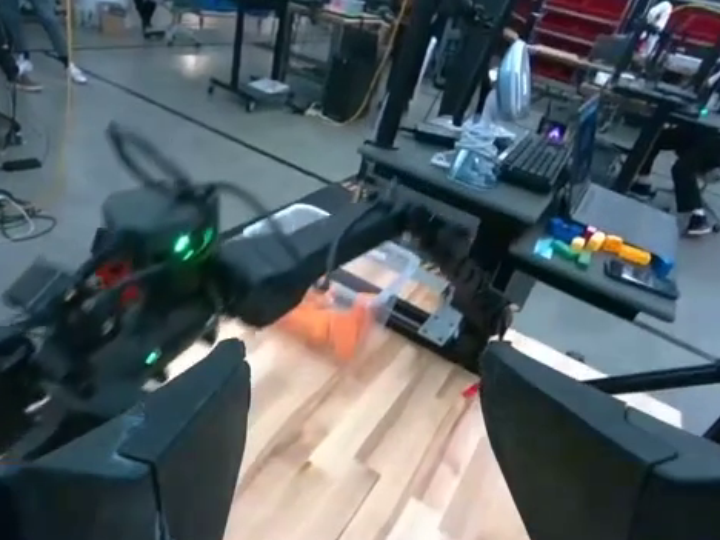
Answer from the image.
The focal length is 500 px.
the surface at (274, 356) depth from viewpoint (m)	0.78
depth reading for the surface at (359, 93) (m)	4.65
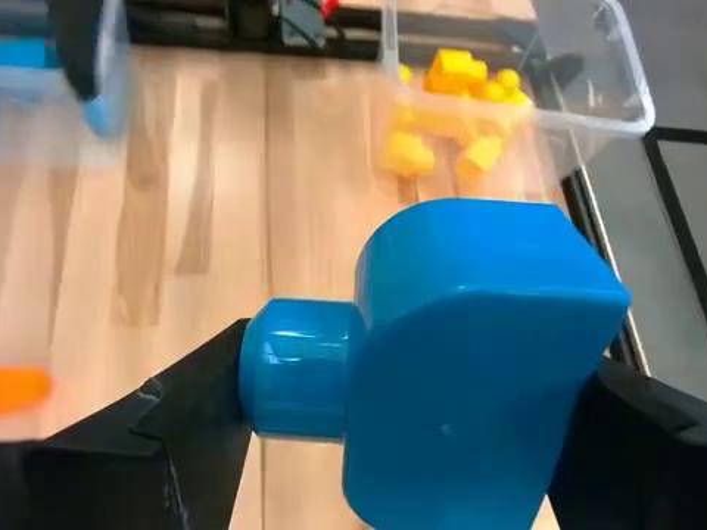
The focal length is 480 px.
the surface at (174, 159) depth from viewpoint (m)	0.50
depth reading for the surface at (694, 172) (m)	1.85
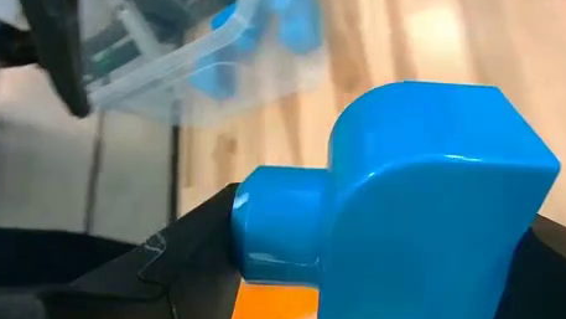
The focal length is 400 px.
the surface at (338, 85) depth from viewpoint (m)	0.41
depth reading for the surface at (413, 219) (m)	0.07
